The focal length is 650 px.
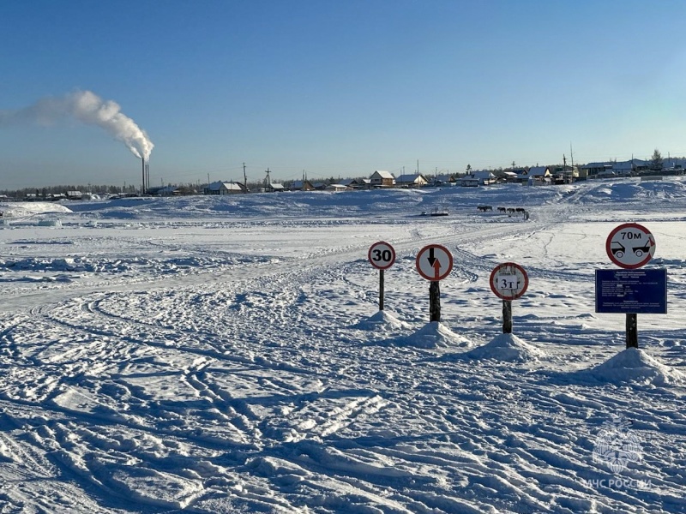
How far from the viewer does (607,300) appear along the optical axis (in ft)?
24.7

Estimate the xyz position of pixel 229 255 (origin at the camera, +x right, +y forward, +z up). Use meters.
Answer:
(-4.13, 23.52, 0.05)

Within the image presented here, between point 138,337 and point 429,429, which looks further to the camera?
point 138,337

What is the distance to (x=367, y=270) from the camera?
1897cm

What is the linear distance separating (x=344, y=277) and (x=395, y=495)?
521 inches

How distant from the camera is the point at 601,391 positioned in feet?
21.5

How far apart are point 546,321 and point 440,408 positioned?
5177mm

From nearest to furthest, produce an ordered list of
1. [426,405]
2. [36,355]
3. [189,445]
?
1. [189,445]
2. [426,405]
3. [36,355]

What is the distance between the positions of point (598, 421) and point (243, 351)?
4.63 metres

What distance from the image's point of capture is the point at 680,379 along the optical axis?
673 centimetres

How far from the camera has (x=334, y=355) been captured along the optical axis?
8.36 meters

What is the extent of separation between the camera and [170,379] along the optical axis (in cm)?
728

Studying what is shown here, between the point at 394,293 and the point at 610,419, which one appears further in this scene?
the point at 394,293

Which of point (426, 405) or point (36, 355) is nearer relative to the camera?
point (426, 405)

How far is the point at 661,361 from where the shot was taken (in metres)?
7.80

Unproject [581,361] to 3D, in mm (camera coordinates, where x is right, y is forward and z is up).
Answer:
(2924, 7930, -1286)

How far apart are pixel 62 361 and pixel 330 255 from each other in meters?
15.7

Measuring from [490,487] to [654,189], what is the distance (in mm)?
82054

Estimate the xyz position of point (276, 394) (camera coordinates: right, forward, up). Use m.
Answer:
(-0.68, 6.64, -1.41)

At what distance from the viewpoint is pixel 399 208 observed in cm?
7181

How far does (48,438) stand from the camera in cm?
538

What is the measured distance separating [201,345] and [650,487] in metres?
6.24

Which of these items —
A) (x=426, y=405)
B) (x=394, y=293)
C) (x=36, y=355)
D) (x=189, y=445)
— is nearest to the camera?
(x=189, y=445)
